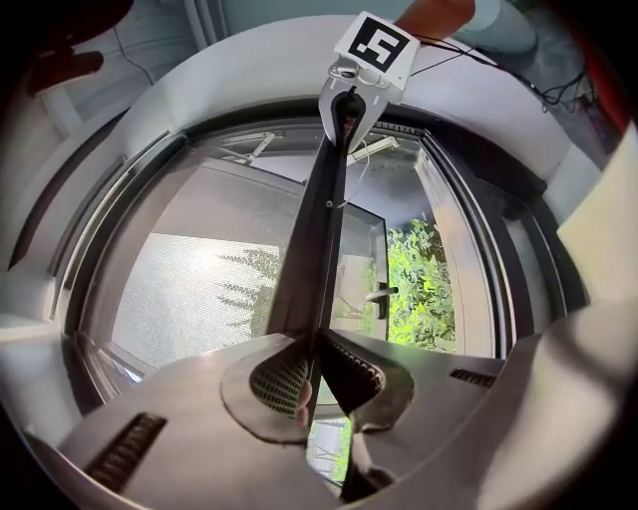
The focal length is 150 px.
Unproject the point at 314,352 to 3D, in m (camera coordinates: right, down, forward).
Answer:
(-0.002, 0.074, 0.104)

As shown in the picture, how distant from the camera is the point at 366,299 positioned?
1.517 ft

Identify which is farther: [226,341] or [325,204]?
[226,341]

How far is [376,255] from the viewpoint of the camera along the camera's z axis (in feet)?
1.827

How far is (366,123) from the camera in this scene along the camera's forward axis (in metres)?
0.172

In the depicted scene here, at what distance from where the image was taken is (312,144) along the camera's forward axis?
39.2 cm

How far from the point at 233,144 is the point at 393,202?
2.086 feet

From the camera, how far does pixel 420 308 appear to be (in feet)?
1.441

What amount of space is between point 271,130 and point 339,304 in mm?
538

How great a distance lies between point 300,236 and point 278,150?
17.84 inches

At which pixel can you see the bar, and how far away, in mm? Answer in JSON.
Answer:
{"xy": [320, 249], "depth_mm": 123}

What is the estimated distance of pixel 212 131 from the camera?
0.335 m

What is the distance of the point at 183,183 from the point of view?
15.16 inches

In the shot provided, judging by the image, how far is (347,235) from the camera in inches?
21.70

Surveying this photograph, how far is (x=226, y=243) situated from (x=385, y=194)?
58.6cm

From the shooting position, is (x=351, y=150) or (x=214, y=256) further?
(x=214, y=256)

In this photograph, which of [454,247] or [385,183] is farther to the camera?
[385,183]

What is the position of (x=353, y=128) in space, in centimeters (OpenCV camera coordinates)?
(5.6, -19.6, 18.8)
